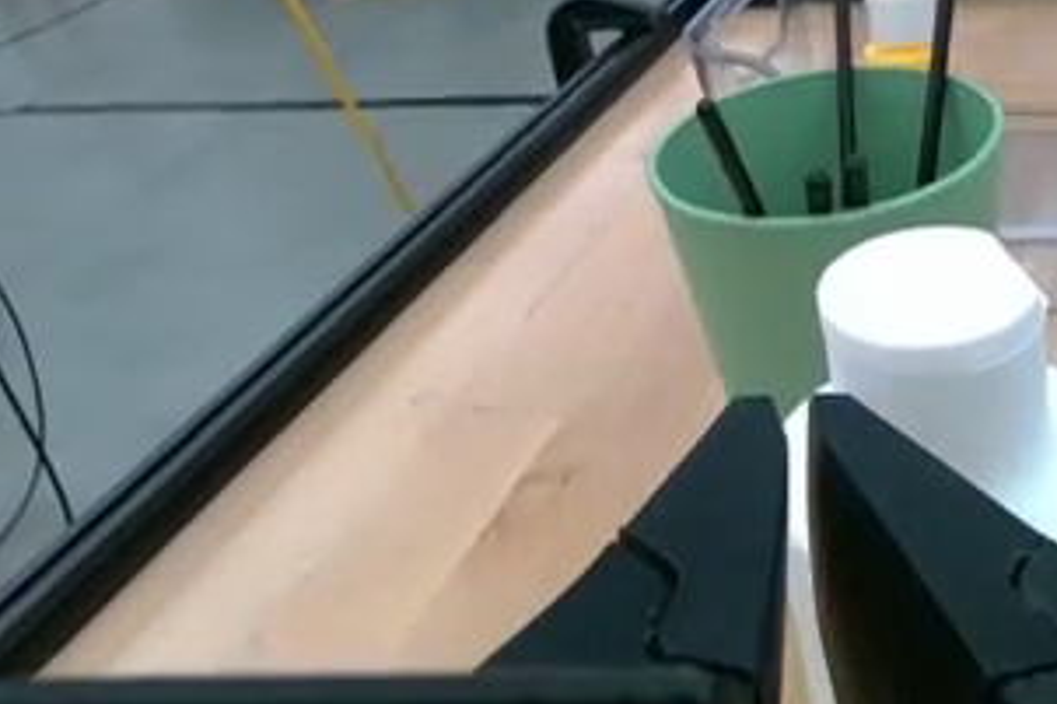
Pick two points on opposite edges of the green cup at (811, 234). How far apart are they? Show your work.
Actual size ~ 7.6 cm
Opposite edges: (688, 278), (998, 168)
Apparent size = sqrt((998 - 688)**2 + (278 - 168)**2) = 329 px
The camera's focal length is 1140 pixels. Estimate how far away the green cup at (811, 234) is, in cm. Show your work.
Depth = focal length * actual size / apparent size = 1140 * 7.6 / 329 = 26.3 cm
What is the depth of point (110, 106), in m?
3.849
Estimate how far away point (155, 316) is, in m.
2.419
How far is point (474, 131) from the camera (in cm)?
294.9
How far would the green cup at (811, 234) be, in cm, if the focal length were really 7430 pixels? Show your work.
Depth = focal length * actual size / apparent size = 7430 * 7.6 / 329 = 171.6 cm
